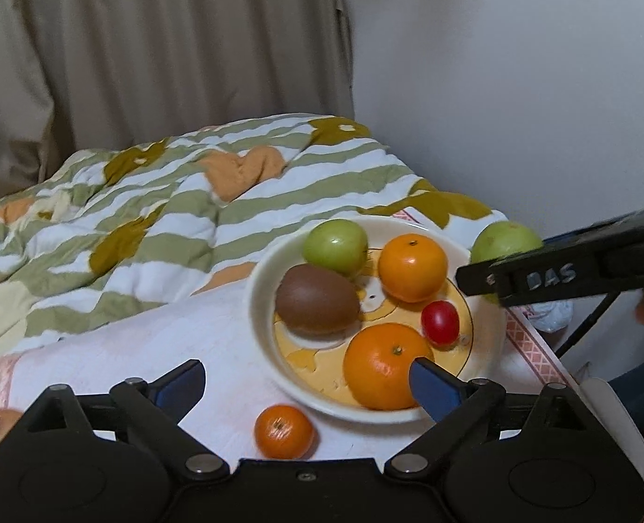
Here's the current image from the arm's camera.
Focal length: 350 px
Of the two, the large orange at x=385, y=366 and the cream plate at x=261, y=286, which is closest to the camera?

the large orange

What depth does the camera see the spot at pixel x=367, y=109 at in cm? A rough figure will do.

approximately 119 cm

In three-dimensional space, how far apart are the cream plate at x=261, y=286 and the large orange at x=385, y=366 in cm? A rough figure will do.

approximately 12 cm

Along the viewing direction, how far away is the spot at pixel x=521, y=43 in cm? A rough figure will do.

approximately 53 cm

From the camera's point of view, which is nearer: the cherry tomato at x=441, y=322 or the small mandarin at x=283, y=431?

the small mandarin

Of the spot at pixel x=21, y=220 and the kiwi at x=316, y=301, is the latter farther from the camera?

nope

